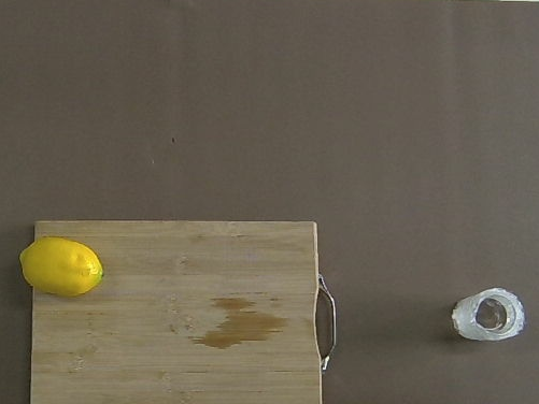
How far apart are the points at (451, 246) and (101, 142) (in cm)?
44.3
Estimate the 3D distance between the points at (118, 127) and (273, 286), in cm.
27.2
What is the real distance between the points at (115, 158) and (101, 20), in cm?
18.1
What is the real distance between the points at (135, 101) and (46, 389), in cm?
36.8
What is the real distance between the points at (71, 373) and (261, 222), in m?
0.287
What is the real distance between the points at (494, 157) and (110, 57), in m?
0.490
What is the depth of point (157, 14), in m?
0.929
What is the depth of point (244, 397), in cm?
84.6
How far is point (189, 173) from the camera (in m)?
0.896
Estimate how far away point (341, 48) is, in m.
0.926
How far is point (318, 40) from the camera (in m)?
0.928
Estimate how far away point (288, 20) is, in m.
0.927
